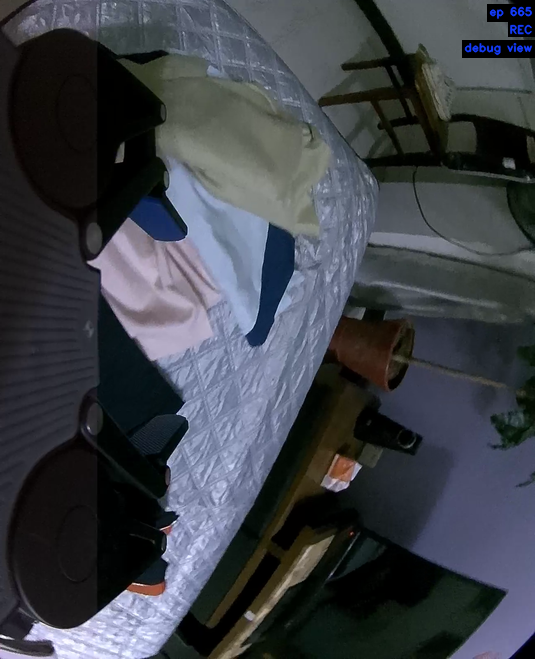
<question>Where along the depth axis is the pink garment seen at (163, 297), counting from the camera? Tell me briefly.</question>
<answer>The depth is 11.0 inches.</answer>
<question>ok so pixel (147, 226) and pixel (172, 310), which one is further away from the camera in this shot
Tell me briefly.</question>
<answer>Pixel (172, 310) sits farther back.</answer>
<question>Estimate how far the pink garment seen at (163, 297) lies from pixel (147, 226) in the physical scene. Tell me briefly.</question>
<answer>6.6 inches or so.</answer>
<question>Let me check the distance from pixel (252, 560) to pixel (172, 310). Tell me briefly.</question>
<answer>38.3 inches or so.</answer>
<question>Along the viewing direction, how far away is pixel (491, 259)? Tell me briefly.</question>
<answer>Somewhere near 30.0 inches.</answer>
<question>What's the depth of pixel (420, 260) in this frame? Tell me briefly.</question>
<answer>Somewhere near 37.5 inches.</answer>
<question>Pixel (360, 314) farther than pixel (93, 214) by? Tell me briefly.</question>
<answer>Just about 45.1 inches.</answer>
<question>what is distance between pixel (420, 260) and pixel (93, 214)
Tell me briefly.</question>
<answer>The distance is about 43.7 inches.</answer>
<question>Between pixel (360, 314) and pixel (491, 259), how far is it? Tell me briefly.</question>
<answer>22.9 inches</answer>
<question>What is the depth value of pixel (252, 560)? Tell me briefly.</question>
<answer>I'd say 32.5 inches.</answer>
